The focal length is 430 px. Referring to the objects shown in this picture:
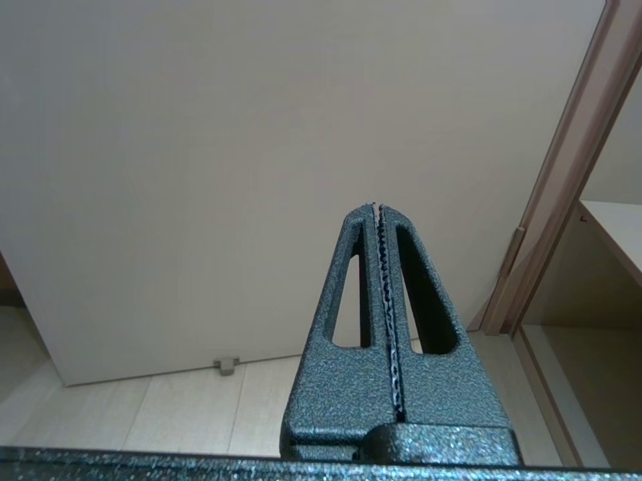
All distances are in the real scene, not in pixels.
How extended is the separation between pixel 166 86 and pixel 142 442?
64.1cm

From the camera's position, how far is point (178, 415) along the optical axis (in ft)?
2.80

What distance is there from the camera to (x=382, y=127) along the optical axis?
0.65 meters

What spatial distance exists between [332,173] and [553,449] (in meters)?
0.68

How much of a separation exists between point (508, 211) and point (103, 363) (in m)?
0.84

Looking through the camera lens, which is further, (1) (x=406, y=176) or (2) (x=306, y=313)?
(2) (x=306, y=313)

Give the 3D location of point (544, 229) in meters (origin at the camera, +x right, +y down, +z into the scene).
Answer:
(0.421, -0.021, 0.793)

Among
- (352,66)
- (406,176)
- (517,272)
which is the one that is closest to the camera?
(352,66)

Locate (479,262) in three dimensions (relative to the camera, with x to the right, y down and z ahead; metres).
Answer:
(0.322, 0.044, 0.859)

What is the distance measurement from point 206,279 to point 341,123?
36.9 centimetres

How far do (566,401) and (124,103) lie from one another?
916 millimetres

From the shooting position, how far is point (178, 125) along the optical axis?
611mm

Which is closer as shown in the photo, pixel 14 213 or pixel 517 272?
pixel 14 213

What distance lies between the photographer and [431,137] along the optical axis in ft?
2.21

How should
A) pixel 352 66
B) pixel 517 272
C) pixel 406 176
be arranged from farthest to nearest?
pixel 517 272, pixel 406 176, pixel 352 66

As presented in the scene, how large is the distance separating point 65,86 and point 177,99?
138mm

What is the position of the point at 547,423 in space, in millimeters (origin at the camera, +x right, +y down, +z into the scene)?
(453, 367, 835)

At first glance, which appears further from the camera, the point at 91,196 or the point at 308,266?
the point at 308,266

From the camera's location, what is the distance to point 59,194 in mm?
648

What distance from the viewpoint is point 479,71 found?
616mm

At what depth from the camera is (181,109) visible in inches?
23.53

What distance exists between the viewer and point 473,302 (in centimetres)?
93.2

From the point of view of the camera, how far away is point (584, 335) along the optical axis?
0.90 m
